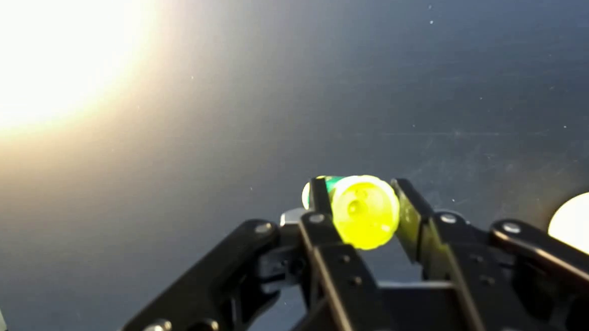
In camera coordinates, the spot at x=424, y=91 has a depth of 355 millimetres.
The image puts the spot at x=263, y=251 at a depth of 111 millimetres.
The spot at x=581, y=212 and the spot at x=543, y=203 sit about 37 millimetres from each other.
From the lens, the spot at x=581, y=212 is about 335 millimetres away.
